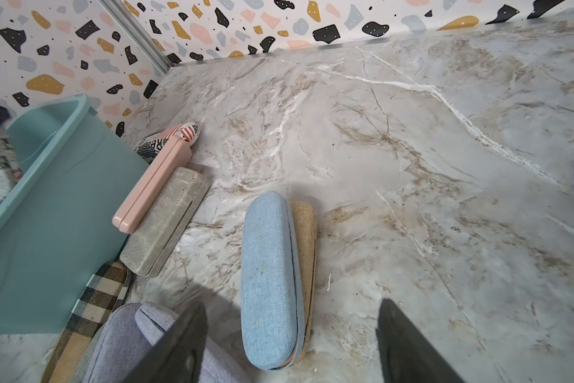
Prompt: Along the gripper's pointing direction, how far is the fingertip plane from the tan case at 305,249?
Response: Roughly 15.5 cm ahead of the tips.

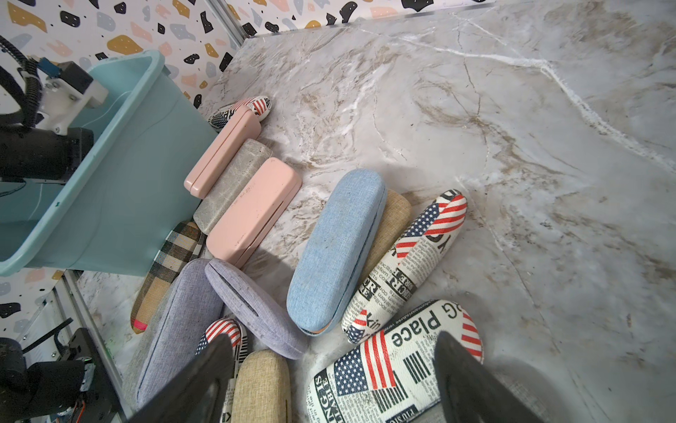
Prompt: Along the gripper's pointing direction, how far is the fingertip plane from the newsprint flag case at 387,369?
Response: Roughly 5.7 cm ahead of the tips.

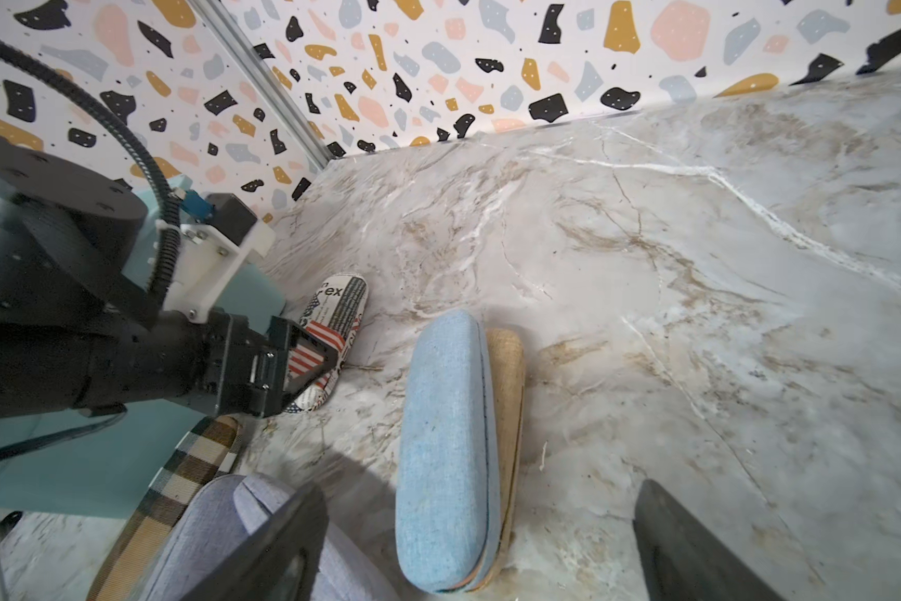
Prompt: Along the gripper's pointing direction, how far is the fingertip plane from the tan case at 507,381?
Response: Roughly 13.6 cm ahead of the tips.

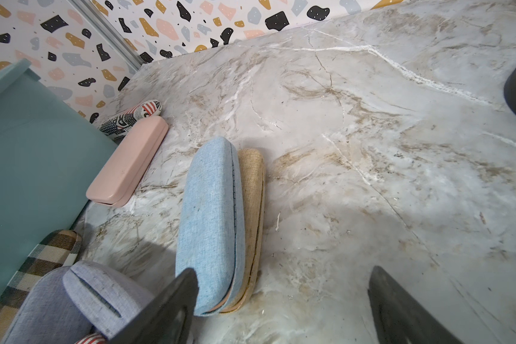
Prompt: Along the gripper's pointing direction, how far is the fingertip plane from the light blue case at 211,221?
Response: Roughly 6.4 cm ahead of the tips.

